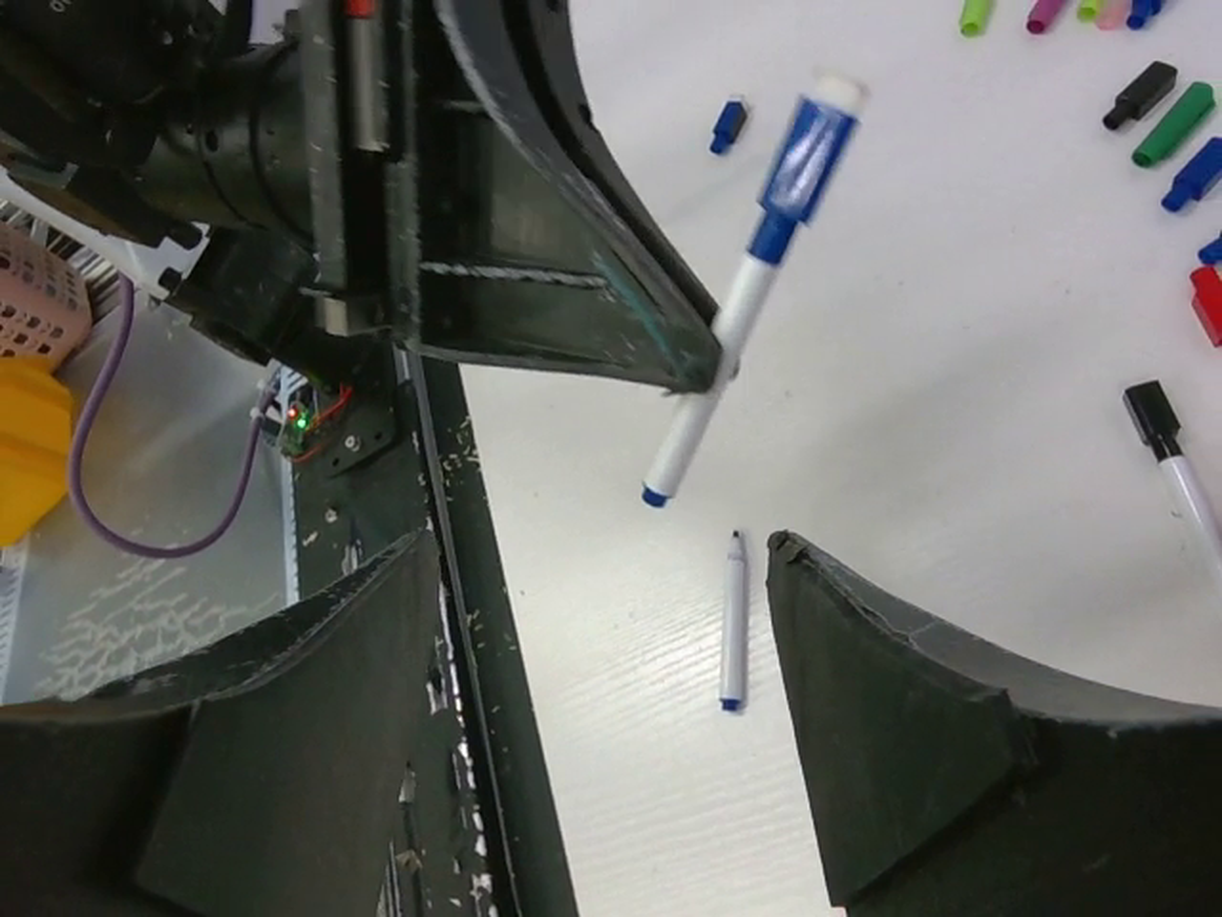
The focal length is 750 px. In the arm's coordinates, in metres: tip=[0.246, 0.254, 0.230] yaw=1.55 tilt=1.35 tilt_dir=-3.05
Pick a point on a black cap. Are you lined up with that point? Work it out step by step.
Black cap: pixel (1156, 421)
Going straight down, the gripper lands at: (830, 687)
Offset right in the image ≈ 0.145 m
Offset up in the image ≈ 0.093 m
Image right, in the arm's axes = (cos(yaw), sin(yaw)) = (cos(1.55), sin(1.55)) = (0.021, 1.000)
Image up, in the arm's axes = (-sin(yaw), cos(yaw)) = (-1.000, 0.021)
Move = offset right × image right + offset up × image up = 0.145 × (0.021, 1.000) + 0.093 × (-1.000, 0.021) = (-0.090, 0.147) m
New position = tip + move = (0.246, 0.254) + (-0.090, 0.147) = (0.156, 0.401) m
Distance to move = √((-0.090)² + 0.147²) = 0.172 m
Lined up (within 0.02 m)? 0.172 ≥ 0.02, so no
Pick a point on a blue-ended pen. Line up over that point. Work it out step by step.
Blue-ended pen: pixel (825, 119)
Going straight down, the gripper lands at: (830, 687)
Offset right in the image ≈ 0.056 m
Offset up in the image ≈ 0.082 m
Image right, in the arm's axes = (cos(yaw), sin(yaw)) = (cos(1.55), sin(1.55)) = (0.021, 1.000)
Image up, in the arm's axes = (-sin(yaw), cos(yaw)) = (-1.000, 0.021)
Move = offset right × image right + offset up × image up = 0.056 × (0.021, 1.000) + 0.082 × (-1.000, 0.021) = (-0.081, 0.058) m
New position = tip + move = (0.246, 0.254) + (-0.081, 0.058) = (0.165, 0.312) m
Distance to move = √((-0.081)² + 0.058²) = 0.100 m
Already lined up (within 0.02 m)? 0.100 ≥ 0.02, so no
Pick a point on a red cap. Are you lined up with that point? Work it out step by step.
Red cap: pixel (1207, 277)
Going straight down, the gripper lands at: (830, 687)
Offset right in the image ≈ 0.179 m
Offset up in the image ≈ 0.153 m
Image right, in the arm's axes = (cos(yaw), sin(yaw)) = (cos(1.55), sin(1.55)) = (0.021, 1.000)
Image up, in the arm's axes = (-sin(yaw), cos(yaw)) = (-1.000, 0.021)
Move = offset right × image right + offset up × image up = 0.179 × (0.021, 1.000) + 0.153 × (-1.000, 0.021) = (-0.149, 0.182) m
New position = tip + move = (0.246, 0.254) + (-0.149, 0.182) = (0.097, 0.436) m
Distance to move = √((-0.149)² + 0.182²) = 0.235 m
Lined up (within 0.02 m)? 0.235 ≥ 0.02, so no
